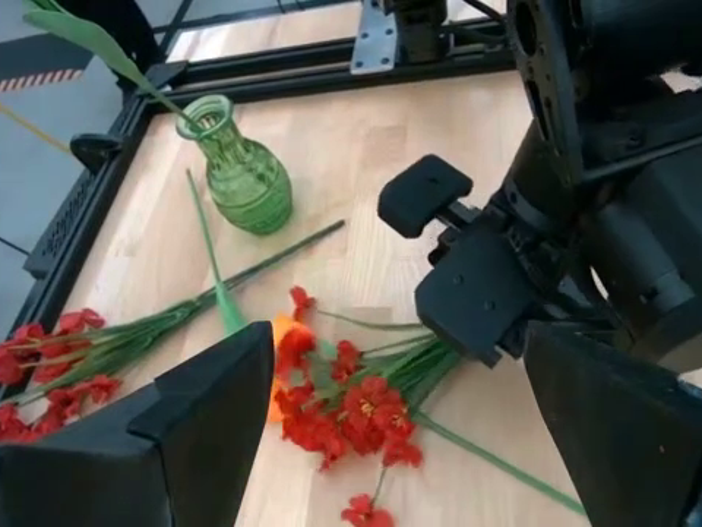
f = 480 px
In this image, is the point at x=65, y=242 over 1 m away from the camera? no
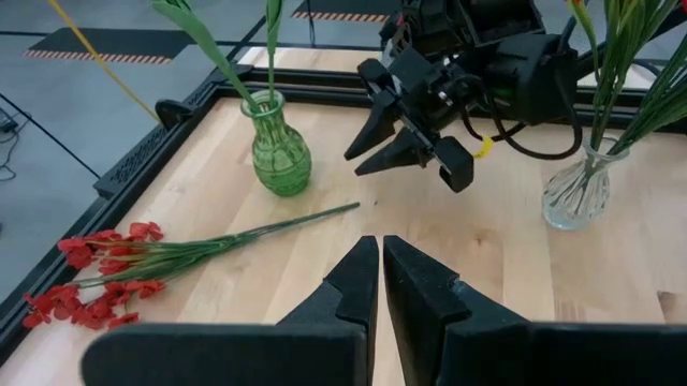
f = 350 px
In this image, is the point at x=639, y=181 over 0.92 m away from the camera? no
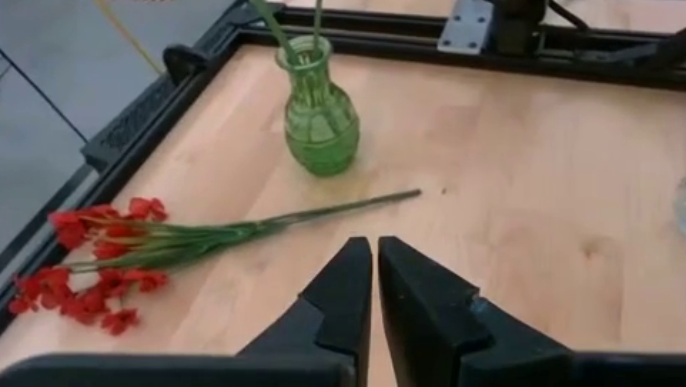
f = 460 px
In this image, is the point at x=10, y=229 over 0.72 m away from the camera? yes
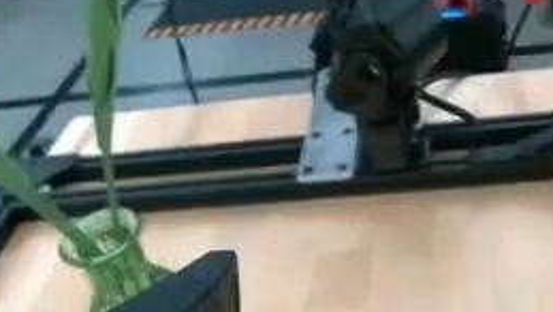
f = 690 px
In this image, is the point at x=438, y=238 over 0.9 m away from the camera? no
